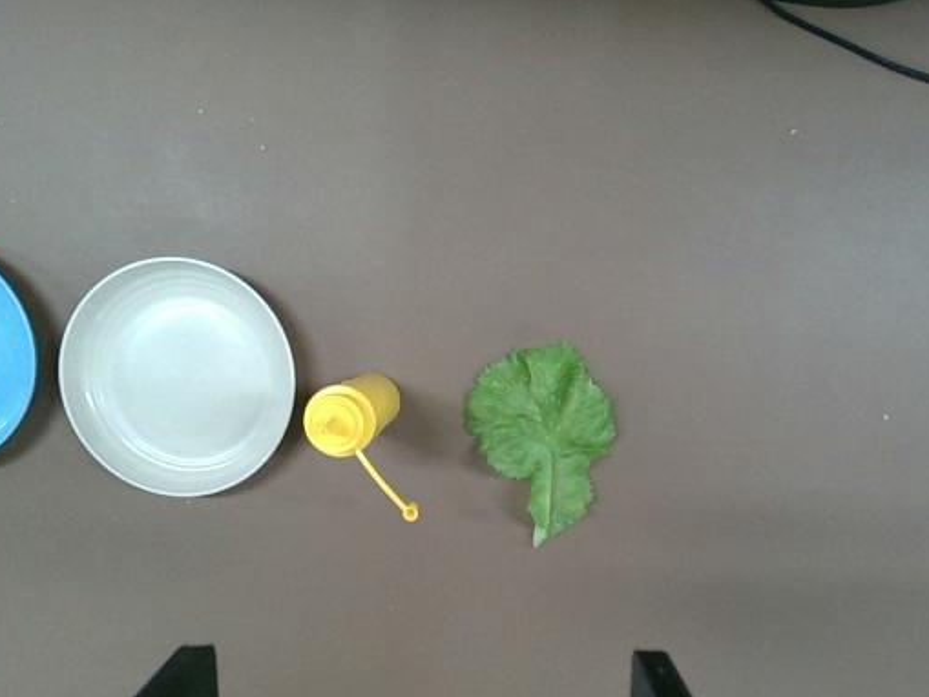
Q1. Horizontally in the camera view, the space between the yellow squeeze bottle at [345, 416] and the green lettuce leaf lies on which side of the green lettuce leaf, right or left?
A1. left

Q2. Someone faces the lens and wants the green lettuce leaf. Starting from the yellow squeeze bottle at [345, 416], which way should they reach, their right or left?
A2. left

